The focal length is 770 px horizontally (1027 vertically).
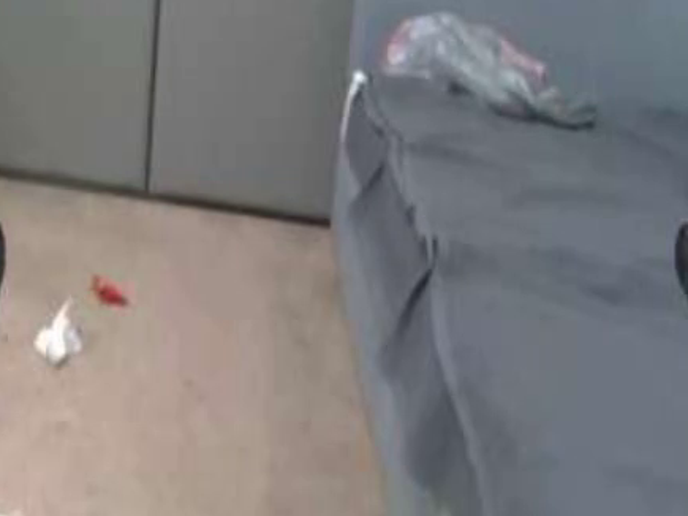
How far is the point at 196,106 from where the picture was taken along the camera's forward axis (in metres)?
1.560

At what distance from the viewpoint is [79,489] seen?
821 millimetres

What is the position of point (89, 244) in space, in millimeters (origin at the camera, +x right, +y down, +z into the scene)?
(-451, -18, 1336)

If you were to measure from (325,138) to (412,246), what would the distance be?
96.2 cm

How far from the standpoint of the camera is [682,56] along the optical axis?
1.447m

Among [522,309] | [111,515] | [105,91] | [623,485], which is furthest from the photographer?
[105,91]

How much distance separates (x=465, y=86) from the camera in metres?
1.212

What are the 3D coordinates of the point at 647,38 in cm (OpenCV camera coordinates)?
(54.5, -29.8, 144.1)

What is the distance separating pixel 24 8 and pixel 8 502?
93.3 centimetres

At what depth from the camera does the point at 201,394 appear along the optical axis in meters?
1.014

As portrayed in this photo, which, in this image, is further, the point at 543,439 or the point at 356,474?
the point at 356,474

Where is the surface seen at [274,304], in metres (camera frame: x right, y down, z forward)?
(-0.117, 0.058, 1.276)

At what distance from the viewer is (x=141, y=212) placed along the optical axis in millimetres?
1501

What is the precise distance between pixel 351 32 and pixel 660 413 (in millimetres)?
1154

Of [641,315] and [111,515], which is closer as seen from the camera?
[641,315]

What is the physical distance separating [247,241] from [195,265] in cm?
14.9

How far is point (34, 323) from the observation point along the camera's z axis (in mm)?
1088

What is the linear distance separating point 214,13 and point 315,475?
84.0cm

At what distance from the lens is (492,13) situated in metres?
1.420

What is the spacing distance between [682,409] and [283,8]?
1170 millimetres

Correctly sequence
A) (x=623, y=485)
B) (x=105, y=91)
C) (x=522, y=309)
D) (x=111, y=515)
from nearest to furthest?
(x=623, y=485), (x=522, y=309), (x=111, y=515), (x=105, y=91)

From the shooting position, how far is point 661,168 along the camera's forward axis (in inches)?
40.65

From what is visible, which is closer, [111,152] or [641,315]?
[641,315]
